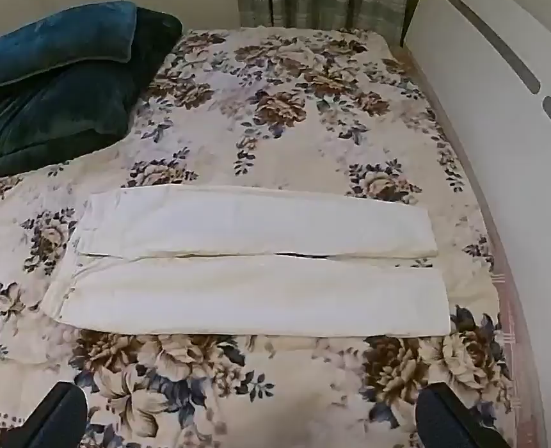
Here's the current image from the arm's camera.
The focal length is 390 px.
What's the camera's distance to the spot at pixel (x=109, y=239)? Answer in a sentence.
The range from the camera to the spot at pixel (x=109, y=239) is 84 centimetres.
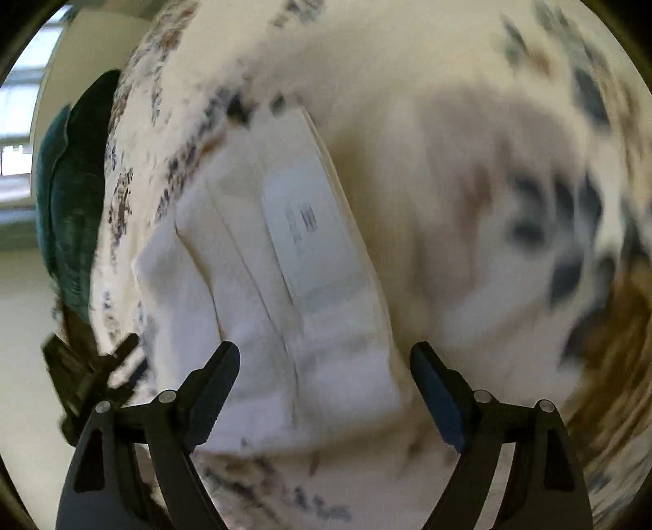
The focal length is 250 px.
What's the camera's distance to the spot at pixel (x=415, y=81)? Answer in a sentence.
The range from the camera to the spot at pixel (x=415, y=81) is 10 centimetres.
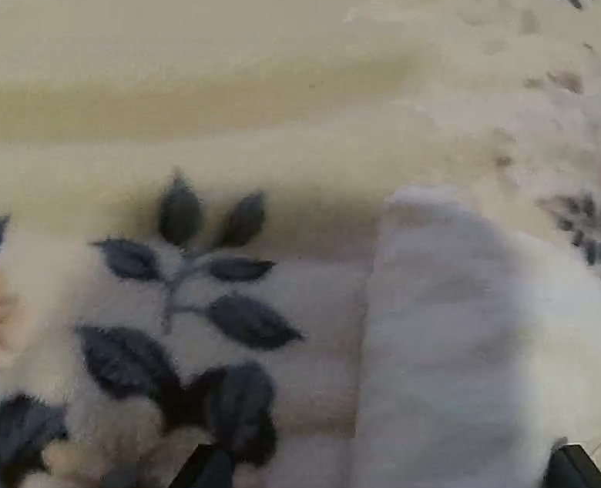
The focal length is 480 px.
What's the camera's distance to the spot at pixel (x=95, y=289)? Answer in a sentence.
The range from the camera to the spot at pixel (x=95, y=289) is 13 centimetres.
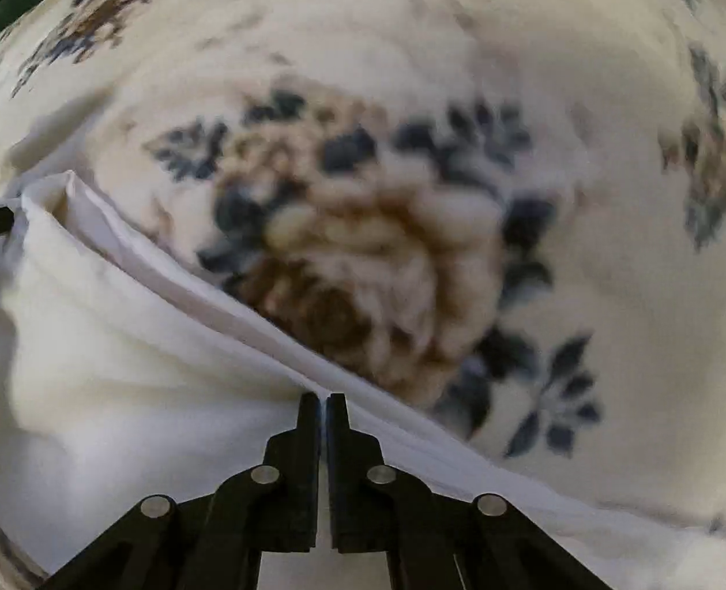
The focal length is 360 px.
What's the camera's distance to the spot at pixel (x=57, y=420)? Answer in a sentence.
The range from the camera to the spot at pixel (x=57, y=420) is 11 centimetres.
